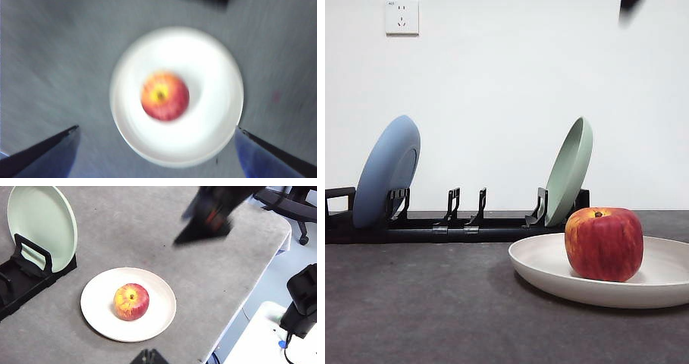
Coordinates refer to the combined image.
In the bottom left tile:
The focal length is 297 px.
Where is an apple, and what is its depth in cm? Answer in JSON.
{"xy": [131, 302], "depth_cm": 58.3}
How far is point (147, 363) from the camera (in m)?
0.113
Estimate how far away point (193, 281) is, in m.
0.715
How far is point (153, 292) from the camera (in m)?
0.666
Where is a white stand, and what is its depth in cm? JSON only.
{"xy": [288, 358], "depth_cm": 59.7}
